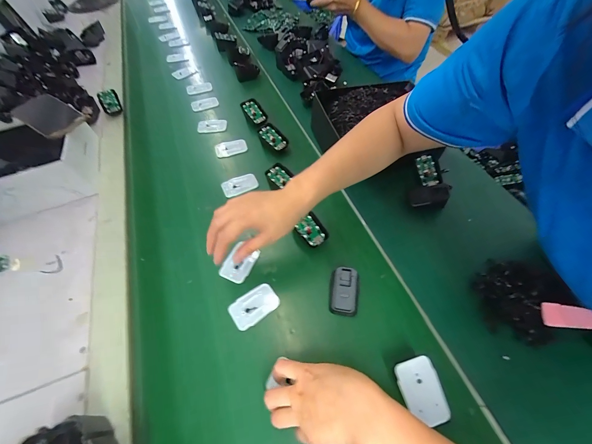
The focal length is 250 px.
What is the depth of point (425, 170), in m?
0.490
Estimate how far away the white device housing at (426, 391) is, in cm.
29.3
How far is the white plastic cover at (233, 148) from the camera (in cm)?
58.1
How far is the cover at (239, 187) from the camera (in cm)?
51.9
